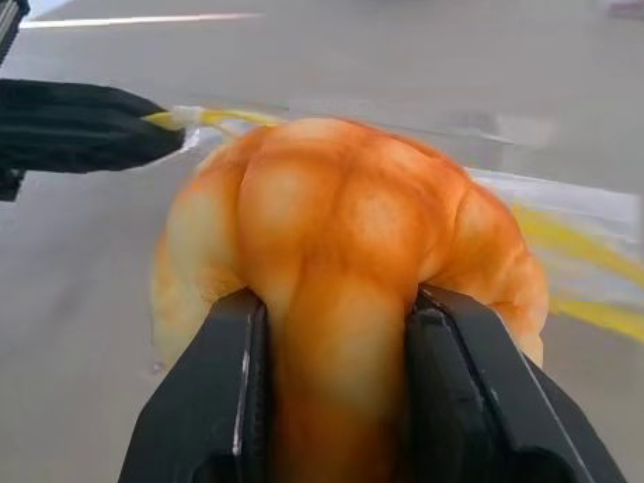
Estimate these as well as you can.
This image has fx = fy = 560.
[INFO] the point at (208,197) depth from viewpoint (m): 0.093
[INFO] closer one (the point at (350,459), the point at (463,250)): point at (350,459)
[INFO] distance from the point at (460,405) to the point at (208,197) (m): 0.053
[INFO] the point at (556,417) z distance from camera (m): 0.063
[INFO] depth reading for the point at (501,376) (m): 0.065
